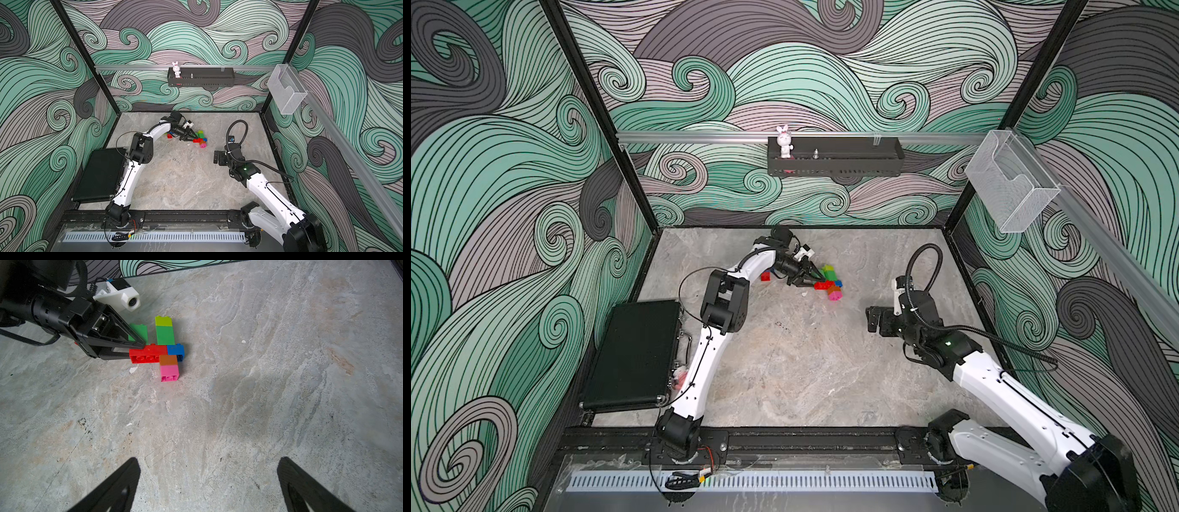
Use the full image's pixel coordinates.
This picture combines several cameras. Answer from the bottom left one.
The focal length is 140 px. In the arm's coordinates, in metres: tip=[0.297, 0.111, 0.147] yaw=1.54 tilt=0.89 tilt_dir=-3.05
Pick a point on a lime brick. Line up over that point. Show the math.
Lime brick: pixel (163, 320)
Spot straight below the gripper: (219, 458)
Error right in the picture ≈ -0.099 m
Error up in the picture ≈ 0.227 m
Picture right, in the arm's axes = (cos(yaw), sin(yaw)) = (cos(1.54), sin(1.54)) = (0.031, 1.000)
Picture up, in the arm's axes = (-sin(yaw), cos(yaw)) = (-1.000, 0.031)
Move = error right × picture right + error up × picture up = -0.099 × (0.031, 1.000) + 0.227 × (-1.000, 0.031) = (-0.230, -0.092) m
New position = tip + move = (0.297, 0.111) + (-0.230, -0.092) = (0.067, 0.019) m
Distance to move = √((-0.230)² + (-0.092)²) = 0.248 m
Lined up already (within 0.02 m)? 0.248 ≥ 0.02, so no
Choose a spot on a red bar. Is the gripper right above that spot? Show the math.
Red bar: pixel (148, 353)
Spot straight below the gripper: (219, 458)
Error right in the picture ≈ -0.119 m
Error up in the picture ≈ 0.157 m
Picture right, in the arm's axes = (cos(yaw), sin(yaw)) = (cos(1.54), sin(1.54)) = (0.031, 1.000)
Picture up, in the arm's axes = (-sin(yaw), cos(yaw)) = (-1.000, 0.031)
Move = error right × picture right + error up × picture up = -0.119 × (0.031, 1.000) + 0.157 × (-1.000, 0.031) = (-0.161, -0.114) m
New position = tip + move = (0.297, 0.111) + (-0.161, -0.114) = (0.136, -0.003) m
Distance to move = √((-0.161)² + (-0.114)²) = 0.197 m
Lined up (within 0.02 m)? 0.197 ≥ 0.02, so no
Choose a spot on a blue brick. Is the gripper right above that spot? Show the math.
Blue brick: pixel (175, 350)
Spot straight below the gripper: (219, 458)
Error right in the picture ≈ -0.074 m
Error up in the picture ≈ 0.171 m
Picture right, in the arm's axes = (cos(yaw), sin(yaw)) = (cos(1.54), sin(1.54)) = (0.031, 1.000)
Picture up, in the arm's axes = (-sin(yaw), cos(yaw)) = (-1.000, 0.031)
Move = error right × picture right + error up × picture up = -0.074 × (0.031, 1.000) + 0.171 × (-1.000, 0.031) = (-0.173, -0.069) m
New position = tip + move = (0.297, 0.111) + (-0.173, -0.069) = (0.124, 0.042) m
Distance to move = √((-0.173)² + (-0.069)²) = 0.186 m
Lined up (within 0.02 m)? 0.186 ≥ 0.02, so no
